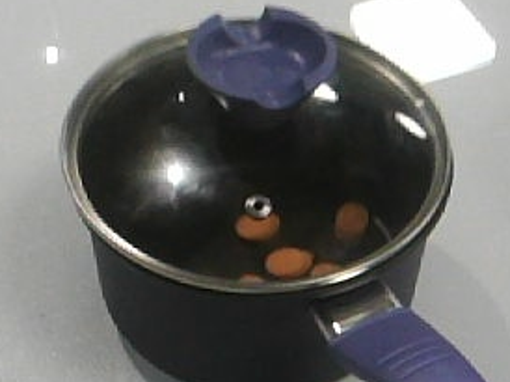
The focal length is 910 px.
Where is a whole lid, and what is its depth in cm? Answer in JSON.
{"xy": [261, 153], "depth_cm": 46.0}
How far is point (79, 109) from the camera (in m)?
0.414
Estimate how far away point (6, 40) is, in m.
0.596
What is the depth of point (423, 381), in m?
0.321
